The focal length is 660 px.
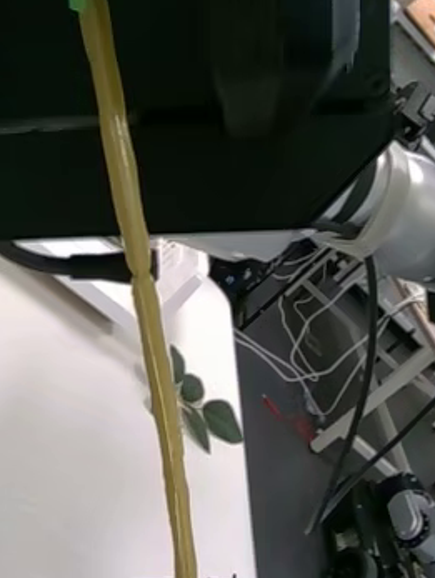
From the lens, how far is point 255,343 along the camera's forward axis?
126.40 inches

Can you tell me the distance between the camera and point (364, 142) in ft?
0.342

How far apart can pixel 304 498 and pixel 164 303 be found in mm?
2002

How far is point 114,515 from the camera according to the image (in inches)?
19.91

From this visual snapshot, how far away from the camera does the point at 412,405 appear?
3845 mm

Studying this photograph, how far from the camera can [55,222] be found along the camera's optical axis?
0.110 metres

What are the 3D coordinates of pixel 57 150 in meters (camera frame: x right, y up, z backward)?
(-0.026, 0.022, -0.105)

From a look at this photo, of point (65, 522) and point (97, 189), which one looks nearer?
point (97, 189)

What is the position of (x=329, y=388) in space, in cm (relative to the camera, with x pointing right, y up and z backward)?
(57.3, -51.6, -340.1)

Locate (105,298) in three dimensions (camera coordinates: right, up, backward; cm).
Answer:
(-11.5, -1.0, -67.3)

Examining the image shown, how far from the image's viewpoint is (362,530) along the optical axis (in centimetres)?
229.3

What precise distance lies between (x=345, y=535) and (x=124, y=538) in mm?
2036

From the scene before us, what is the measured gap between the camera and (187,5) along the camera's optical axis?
99 mm

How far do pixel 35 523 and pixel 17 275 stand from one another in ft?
0.904

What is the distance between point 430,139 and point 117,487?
85.8 centimetres

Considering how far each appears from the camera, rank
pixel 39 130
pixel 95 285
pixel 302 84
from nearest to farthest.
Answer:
1. pixel 302 84
2. pixel 39 130
3. pixel 95 285

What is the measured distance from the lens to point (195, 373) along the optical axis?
783 mm

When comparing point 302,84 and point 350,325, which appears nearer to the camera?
point 302,84

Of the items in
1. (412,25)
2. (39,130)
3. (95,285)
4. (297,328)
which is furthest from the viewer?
(412,25)

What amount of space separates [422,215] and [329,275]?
13.529 ft

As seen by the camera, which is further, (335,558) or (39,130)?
(335,558)

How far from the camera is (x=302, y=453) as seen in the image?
9.114 ft

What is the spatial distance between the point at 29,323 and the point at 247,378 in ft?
7.701
